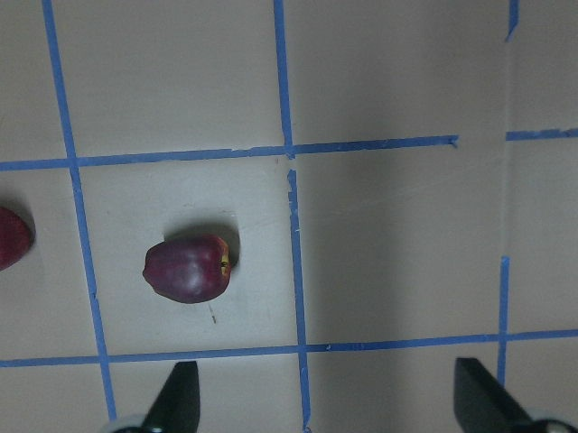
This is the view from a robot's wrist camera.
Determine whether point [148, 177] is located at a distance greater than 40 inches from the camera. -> no
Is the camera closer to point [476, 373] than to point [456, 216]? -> yes
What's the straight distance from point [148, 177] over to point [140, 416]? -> approximately 11.8 inches
